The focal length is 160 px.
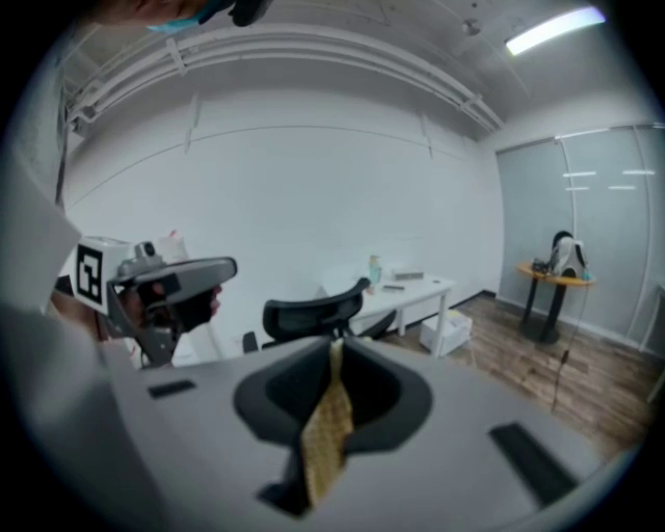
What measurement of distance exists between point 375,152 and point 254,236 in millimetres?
1363

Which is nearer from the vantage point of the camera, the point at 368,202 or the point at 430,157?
the point at 368,202

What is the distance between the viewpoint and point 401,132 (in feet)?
4.491

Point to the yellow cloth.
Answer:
(326, 422)

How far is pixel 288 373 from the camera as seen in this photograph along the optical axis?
0.065 m

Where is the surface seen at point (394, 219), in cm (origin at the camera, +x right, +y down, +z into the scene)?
(57.7, -39.6, 146.1)

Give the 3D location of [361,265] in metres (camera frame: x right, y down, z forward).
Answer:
(0.234, 0.052, 1.428)

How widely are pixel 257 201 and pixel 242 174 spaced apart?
0.877 ft

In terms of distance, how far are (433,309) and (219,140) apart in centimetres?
294.9

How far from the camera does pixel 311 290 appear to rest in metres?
1.341

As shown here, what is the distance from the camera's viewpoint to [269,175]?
112.1cm

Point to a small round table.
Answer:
[559,280]

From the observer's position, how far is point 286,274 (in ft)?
4.156

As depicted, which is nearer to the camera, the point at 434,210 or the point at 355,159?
the point at 355,159

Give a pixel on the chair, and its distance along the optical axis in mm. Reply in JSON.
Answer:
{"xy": [311, 309], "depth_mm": 361}

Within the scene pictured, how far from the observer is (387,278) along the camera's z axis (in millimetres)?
1290

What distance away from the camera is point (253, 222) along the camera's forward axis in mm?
1141

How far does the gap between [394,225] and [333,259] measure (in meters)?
0.697

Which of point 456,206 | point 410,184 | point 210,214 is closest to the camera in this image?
point 210,214

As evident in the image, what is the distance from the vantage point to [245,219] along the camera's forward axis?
3.680 ft
